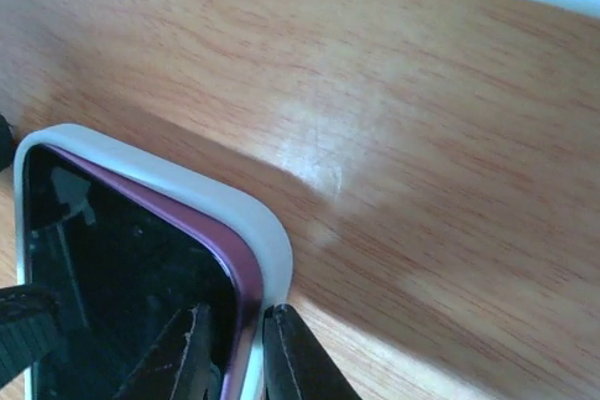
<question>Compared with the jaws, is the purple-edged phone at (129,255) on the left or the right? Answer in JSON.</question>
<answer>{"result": "left"}</answer>
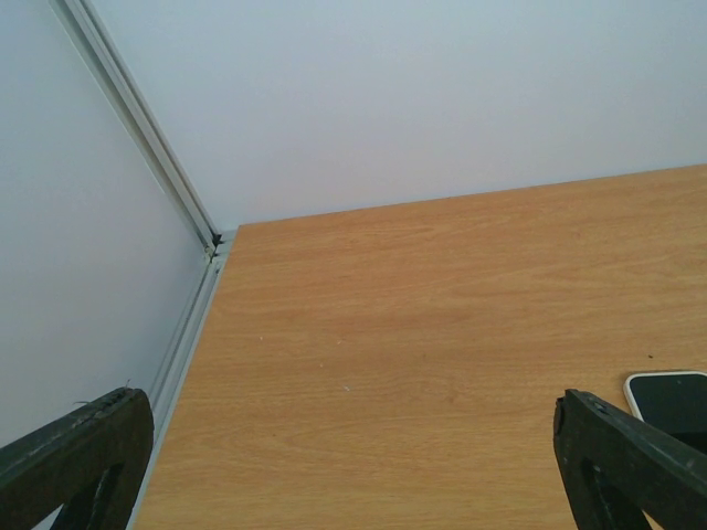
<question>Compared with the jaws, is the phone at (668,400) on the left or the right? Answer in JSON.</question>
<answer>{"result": "right"}</answer>
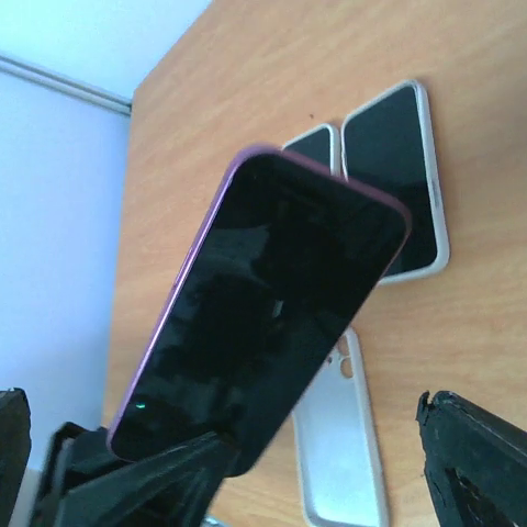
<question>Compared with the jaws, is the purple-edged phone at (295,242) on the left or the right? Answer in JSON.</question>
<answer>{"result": "right"}</answer>
